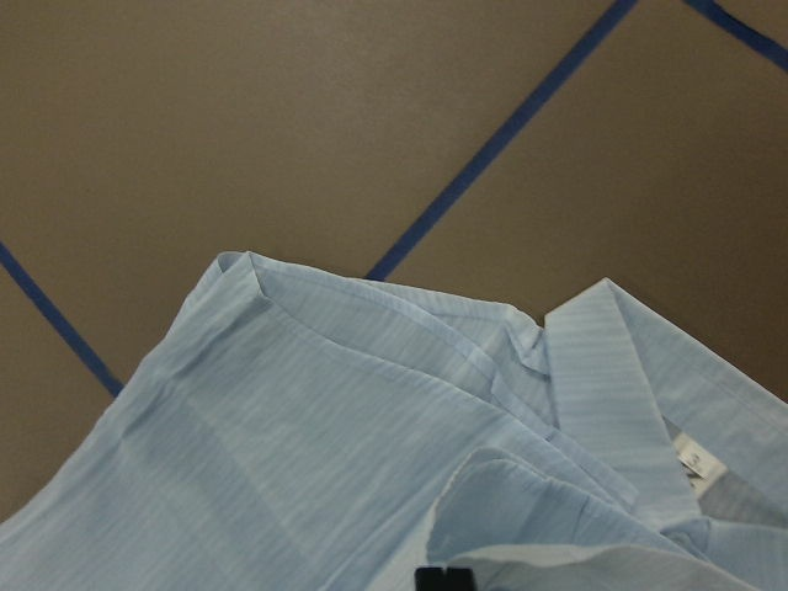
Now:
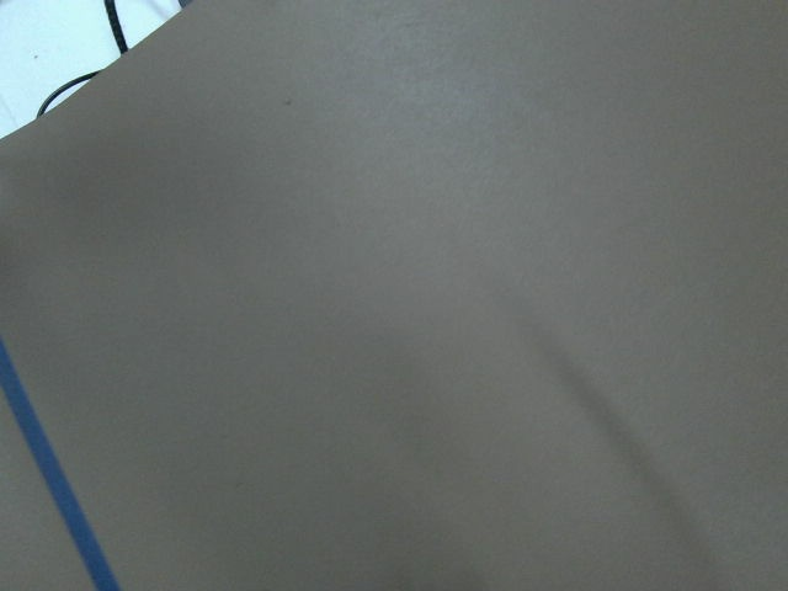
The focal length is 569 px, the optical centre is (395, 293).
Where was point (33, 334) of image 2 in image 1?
out of view
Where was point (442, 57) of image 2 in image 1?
out of view
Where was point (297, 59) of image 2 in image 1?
out of view
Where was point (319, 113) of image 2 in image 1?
out of view
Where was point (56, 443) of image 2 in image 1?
out of view
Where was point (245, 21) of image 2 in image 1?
out of view
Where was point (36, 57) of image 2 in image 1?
out of view
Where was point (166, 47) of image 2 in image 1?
out of view
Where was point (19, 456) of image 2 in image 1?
out of view
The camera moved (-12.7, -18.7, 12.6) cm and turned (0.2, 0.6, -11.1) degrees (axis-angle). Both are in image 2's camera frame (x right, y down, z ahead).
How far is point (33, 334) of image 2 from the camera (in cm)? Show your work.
Same point in image 1: out of view, so can't triangulate
Estimated depth ~ 27.7 cm
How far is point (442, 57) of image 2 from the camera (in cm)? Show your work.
Same point in image 1: out of view, so can't triangulate
Estimated depth ~ 26.7 cm
